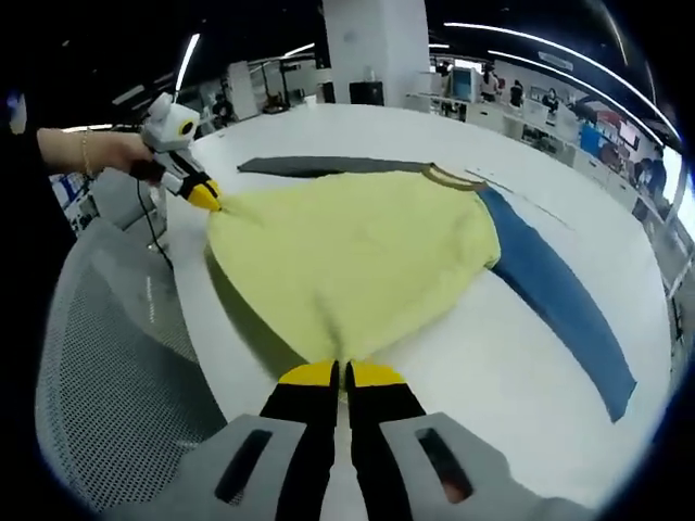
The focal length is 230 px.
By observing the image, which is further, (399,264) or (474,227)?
(474,227)

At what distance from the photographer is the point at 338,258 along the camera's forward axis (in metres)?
0.249

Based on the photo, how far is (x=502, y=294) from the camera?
0.677ft

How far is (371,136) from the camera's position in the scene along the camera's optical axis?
24.51 inches

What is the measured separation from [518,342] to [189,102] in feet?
22.193

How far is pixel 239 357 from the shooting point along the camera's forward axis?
189 millimetres

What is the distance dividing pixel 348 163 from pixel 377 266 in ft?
1.029

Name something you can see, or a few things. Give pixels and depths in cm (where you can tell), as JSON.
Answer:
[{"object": "blue sleeve", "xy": [559, 299]}, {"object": "shirt", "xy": [348, 255], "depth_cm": 25.4}, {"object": "grey sleeve", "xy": [326, 165], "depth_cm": 46.3}]

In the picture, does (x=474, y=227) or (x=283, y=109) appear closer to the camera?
(x=474, y=227)

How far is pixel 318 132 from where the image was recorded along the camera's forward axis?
2.314 feet

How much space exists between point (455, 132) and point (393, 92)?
7.482 feet

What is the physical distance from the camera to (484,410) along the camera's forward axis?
0.131 meters

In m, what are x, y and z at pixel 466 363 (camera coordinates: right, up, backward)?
(0.107, -0.088, -0.165)

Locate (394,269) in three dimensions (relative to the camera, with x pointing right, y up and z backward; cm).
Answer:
(5.4, -0.8, -23.5)

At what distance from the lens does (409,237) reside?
0.274 meters

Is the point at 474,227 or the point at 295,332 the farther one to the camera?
the point at 474,227

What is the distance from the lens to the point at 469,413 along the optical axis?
133 millimetres

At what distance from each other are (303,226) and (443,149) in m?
0.462
